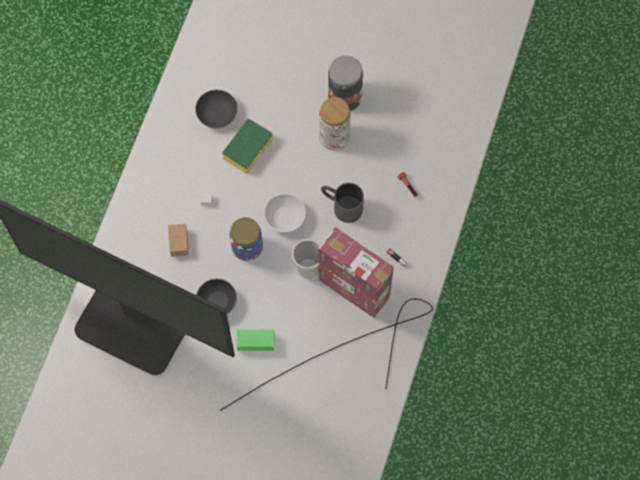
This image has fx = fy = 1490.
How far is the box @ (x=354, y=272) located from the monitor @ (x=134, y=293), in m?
0.45

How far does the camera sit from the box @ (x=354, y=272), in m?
3.01

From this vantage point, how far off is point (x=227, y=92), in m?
3.34

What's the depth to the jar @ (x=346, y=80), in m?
3.23

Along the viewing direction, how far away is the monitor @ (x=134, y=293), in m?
2.92

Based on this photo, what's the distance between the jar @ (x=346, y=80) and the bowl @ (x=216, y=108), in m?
0.32

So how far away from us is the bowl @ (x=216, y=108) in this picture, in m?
3.36

